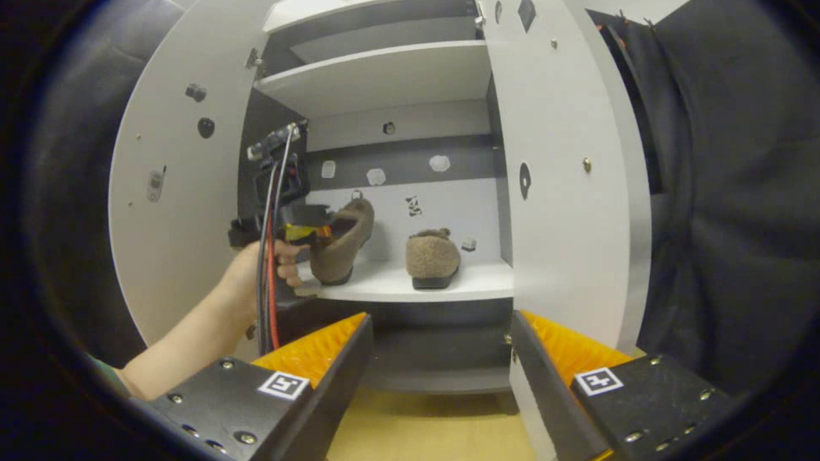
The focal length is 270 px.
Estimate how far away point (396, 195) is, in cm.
65.2
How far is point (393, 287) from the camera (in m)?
0.405
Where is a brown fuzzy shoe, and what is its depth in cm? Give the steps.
Pixel: (433, 258)
Edge pixels: (406, 258), (459, 258)
Span in pixels = 459 - 406 = 53 px
True span ~ 8.2 cm
Depth = focal length * true span / span in pixels = 270 * 8.2 / 53 = 41.8 cm
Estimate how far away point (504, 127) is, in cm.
35.2
